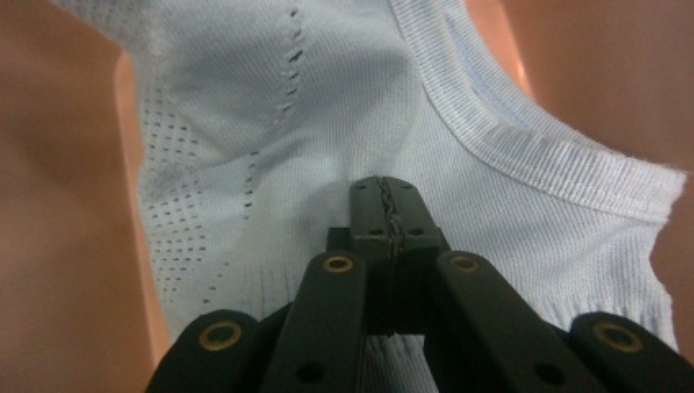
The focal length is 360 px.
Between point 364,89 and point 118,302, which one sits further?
point 118,302

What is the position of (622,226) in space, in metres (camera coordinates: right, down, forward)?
(0.080, 0.009, 0.103)

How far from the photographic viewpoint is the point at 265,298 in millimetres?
103

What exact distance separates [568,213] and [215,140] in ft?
0.354

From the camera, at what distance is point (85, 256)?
11.6 cm

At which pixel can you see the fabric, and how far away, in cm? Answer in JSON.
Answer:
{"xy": [328, 123], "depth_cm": 11.3}

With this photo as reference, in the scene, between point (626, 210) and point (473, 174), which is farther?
point (473, 174)

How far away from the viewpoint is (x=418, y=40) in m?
0.113

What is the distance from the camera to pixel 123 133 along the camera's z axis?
14.8cm

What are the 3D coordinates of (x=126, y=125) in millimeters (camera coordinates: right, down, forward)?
(-93, -30, 148)

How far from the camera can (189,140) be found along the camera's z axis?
0.107m

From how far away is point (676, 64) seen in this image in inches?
3.73

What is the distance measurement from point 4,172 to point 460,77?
137mm

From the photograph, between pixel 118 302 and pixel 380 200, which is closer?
pixel 380 200

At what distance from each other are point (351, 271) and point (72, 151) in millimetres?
113

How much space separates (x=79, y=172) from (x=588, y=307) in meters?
0.171

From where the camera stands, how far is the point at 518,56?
0.503 feet

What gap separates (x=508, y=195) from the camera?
113mm
